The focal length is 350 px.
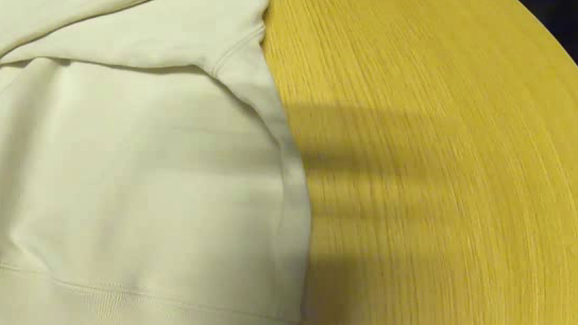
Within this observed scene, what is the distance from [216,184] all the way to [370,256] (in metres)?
0.09

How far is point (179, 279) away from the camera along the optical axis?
14.5cm

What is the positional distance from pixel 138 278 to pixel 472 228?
186 mm

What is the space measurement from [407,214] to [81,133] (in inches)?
7.86

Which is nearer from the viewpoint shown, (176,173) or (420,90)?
(176,173)

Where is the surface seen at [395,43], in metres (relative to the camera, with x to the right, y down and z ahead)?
(0.090, -0.110, 0.254)

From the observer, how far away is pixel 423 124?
0.21 m

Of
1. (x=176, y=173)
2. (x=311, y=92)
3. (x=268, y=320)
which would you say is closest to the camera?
(x=268, y=320)

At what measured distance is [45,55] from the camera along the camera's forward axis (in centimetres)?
20.0

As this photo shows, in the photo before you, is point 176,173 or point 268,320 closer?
point 268,320

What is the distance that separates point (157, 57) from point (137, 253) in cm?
14.1

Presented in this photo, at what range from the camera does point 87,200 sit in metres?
0.16

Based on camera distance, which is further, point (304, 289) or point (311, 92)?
point (311, 92)

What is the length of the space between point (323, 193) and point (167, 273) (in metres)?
0.09

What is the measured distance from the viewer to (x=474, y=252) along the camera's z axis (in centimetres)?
17.1

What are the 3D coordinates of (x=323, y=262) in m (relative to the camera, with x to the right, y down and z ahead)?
(0.019, 0.055, 0.162)

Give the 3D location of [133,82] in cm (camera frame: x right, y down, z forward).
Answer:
(-9.9, -6.3, 20.3)

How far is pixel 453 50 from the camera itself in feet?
0.86

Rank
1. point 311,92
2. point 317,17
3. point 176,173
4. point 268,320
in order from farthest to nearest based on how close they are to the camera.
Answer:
point 317,17 → point 311,92 → point 176,173 → point 268,320

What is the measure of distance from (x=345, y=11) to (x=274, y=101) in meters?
0.14

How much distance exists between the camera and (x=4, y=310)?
12.0 centimetres

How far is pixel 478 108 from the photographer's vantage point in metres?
0.23

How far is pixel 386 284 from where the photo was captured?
159 mm
